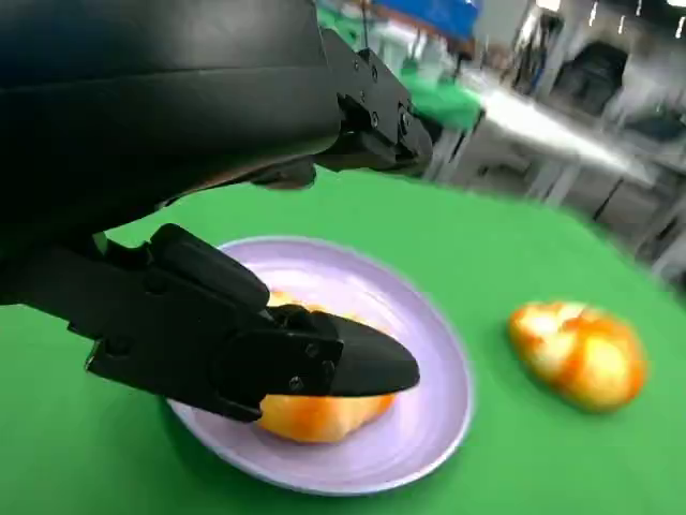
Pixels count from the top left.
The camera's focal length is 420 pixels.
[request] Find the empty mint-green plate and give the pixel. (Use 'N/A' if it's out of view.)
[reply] N/A
[request] How far does the plate @ (x=417, y=322) lie from the point of view of this shot? (Use 'N/A' if it's out of view.)
[reply] 31.6 centimetres
[request] Let me check the distance from the spot at pixel (x=520, y=238) to the spot at pixel (x=72, y=465).
[reply] 53.8 centimetres
